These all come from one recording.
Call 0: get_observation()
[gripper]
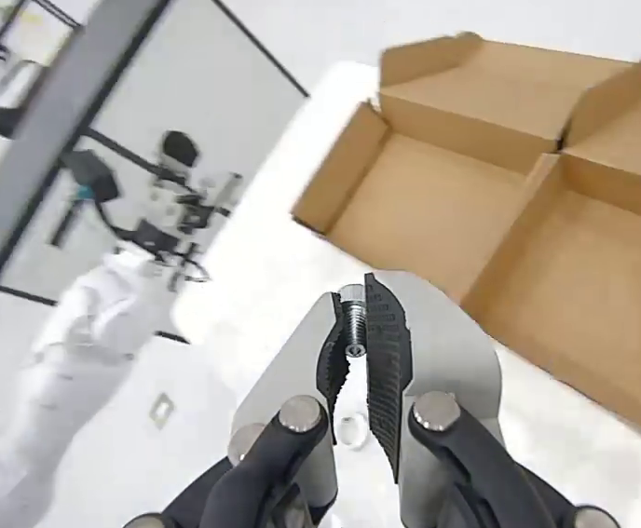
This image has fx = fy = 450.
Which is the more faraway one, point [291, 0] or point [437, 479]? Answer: point [291, 0]
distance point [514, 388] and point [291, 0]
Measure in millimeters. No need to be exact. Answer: 2590 millimeters
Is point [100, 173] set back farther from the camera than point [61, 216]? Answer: no
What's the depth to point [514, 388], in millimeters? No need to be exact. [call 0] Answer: 459 millimeters
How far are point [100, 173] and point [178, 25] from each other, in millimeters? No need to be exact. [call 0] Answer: 578 millimeters
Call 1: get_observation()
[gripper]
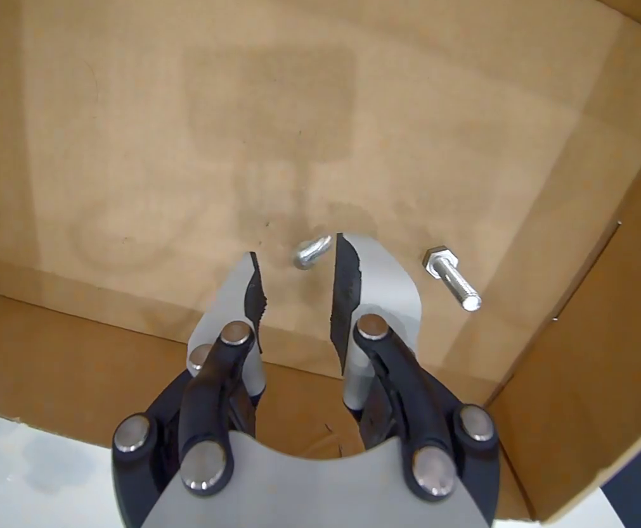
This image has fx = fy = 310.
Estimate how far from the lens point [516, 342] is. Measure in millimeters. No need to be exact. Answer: 162 millimeters
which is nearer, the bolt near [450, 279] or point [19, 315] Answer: the bolt near [450, 279]
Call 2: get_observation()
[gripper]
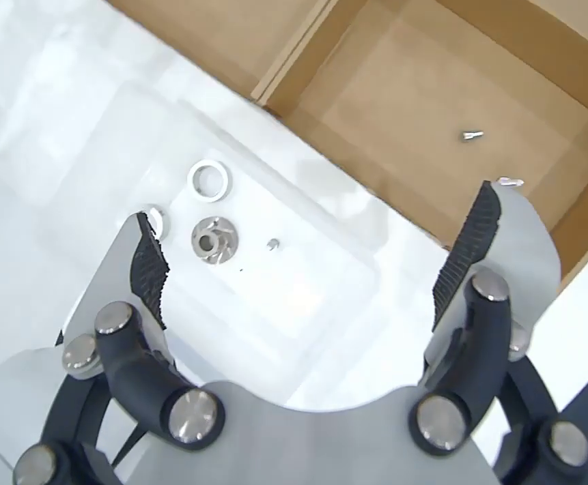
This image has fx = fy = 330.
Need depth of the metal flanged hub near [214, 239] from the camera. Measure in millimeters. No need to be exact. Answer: 378 millimeters
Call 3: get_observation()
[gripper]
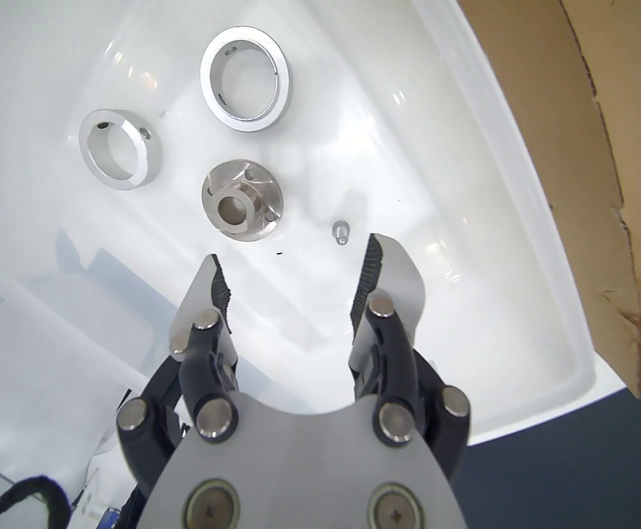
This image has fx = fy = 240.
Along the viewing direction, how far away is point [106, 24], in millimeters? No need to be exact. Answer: 125 millimeters
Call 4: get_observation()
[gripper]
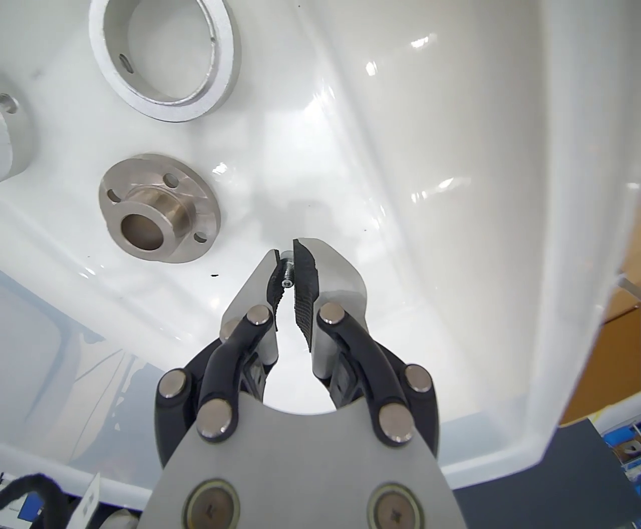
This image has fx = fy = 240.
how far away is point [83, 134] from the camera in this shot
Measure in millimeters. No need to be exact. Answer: 101 millimeters
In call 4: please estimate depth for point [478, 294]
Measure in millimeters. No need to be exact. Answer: 170 millimeters
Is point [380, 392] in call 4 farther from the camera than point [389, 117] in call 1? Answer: no
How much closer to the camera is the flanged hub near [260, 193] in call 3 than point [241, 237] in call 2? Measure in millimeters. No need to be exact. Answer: 242 millimeters
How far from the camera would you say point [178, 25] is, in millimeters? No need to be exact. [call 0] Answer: 957 millimeters
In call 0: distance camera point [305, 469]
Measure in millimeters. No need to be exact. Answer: 81 millimeters
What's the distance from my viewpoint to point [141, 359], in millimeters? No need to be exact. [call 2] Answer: 77 millimeters
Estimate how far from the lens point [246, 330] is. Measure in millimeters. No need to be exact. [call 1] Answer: 88 millimeters
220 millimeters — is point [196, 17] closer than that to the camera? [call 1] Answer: yes
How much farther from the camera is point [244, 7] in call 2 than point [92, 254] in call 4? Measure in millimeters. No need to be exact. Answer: 207 millimeters
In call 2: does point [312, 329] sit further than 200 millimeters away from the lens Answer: yes
